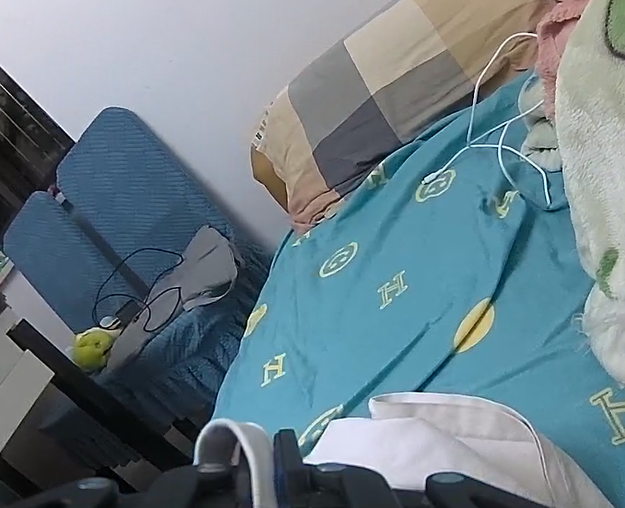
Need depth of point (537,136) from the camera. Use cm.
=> 67.9 cm
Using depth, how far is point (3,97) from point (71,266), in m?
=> 0.640 m
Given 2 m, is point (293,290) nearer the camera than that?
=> yes
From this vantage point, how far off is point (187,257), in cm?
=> 145.7 cm
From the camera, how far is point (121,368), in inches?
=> 48.7 in
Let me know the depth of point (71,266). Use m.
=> 1.544 m
